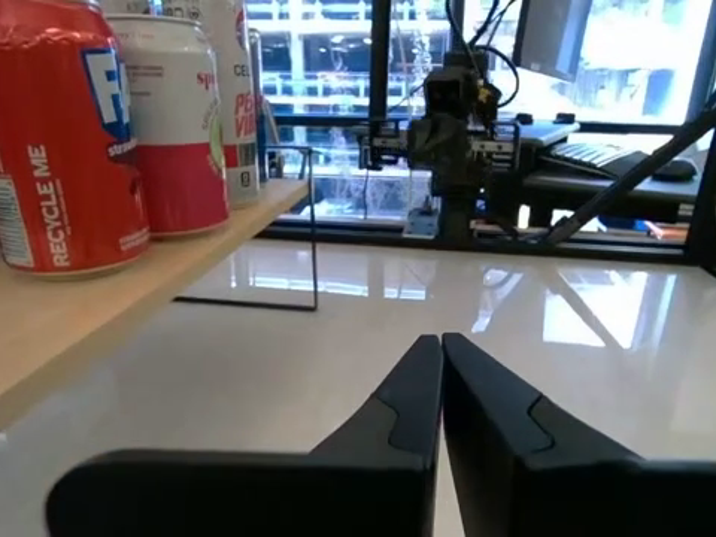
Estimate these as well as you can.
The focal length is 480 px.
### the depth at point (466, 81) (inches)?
Maybe 21.6 in.

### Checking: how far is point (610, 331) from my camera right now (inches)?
Estimated at 19.8 in.

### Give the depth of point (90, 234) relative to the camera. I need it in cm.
I'd estimate 22.7 cm.

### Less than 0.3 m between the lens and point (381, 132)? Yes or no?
No.

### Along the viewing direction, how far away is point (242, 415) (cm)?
Close to 37.8 cm.

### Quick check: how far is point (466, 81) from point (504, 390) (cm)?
It's about 54.0 cm.

